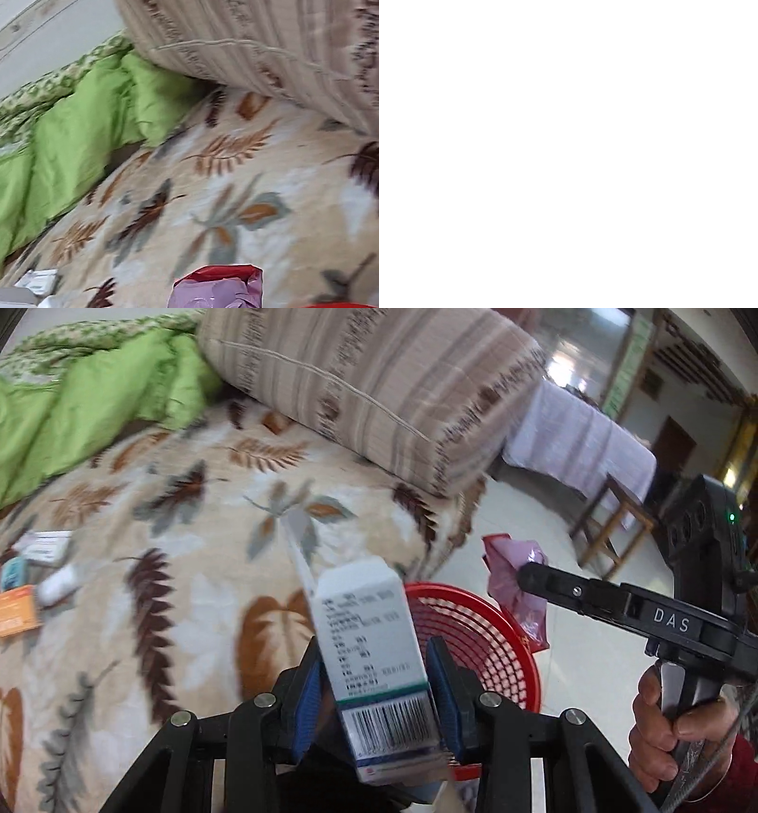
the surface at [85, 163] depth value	82.5 cm
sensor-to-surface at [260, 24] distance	42.5 cm
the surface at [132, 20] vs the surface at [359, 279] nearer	the surface at [359, 279]
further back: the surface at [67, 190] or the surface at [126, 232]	the surface at [67, 190]
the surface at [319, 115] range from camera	49.8 cm
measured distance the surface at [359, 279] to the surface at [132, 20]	72.7 cm
